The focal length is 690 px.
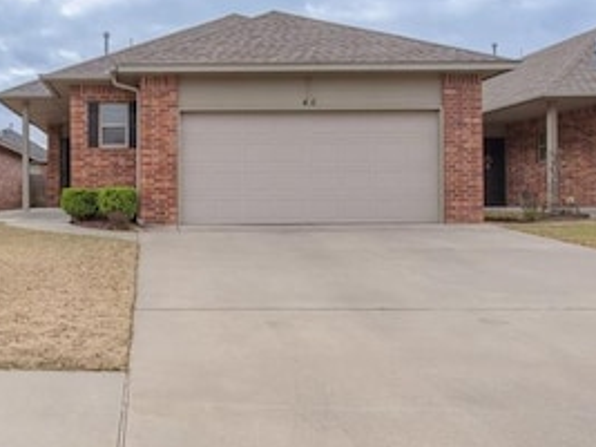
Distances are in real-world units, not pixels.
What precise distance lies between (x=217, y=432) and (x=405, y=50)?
12.6m

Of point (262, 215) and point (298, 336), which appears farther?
point (262, 215)

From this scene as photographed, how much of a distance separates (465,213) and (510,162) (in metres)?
10.3

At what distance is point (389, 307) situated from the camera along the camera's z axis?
740 cm

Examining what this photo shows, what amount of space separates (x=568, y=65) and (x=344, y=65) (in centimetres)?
961

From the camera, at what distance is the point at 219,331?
624 centimetres

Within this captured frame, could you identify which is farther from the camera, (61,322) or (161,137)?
(161,137)

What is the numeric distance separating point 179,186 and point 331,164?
3285mm

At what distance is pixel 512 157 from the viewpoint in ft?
80.2

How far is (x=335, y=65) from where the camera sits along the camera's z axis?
14372 mm

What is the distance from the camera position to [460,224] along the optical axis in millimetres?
15045

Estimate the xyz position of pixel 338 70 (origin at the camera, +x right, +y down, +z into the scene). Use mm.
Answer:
(824, -3268, 14513)

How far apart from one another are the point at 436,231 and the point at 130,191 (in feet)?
20.4

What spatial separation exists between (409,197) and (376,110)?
6.55 feet

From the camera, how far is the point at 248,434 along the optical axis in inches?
160

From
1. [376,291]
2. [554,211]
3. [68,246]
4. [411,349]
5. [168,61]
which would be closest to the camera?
[411,349]

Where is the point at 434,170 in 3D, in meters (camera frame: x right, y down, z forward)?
(2.88, -1.19, 15.26)

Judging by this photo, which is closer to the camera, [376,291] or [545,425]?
[545,425]

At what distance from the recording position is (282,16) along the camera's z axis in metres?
17.8

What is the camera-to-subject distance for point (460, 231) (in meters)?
13.9

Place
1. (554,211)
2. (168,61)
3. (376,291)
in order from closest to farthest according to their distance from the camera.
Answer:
(376,291)
(168,61)
(554,211)

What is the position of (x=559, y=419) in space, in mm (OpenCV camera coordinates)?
(1542, 1143, 4528)

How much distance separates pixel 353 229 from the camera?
46.5ft
